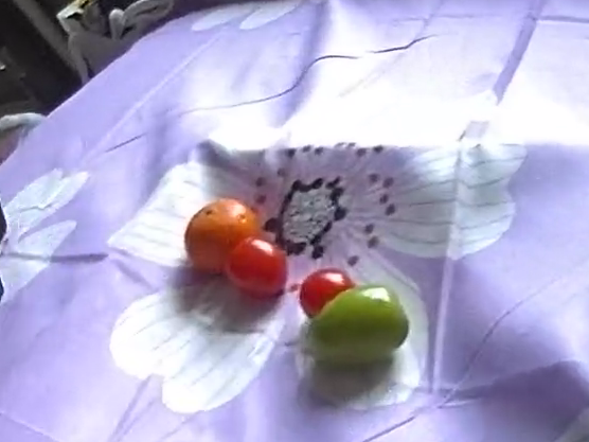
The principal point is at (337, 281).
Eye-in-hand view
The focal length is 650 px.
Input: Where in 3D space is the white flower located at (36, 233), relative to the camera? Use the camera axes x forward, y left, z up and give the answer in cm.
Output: (45.2, 22.5, 4.8)
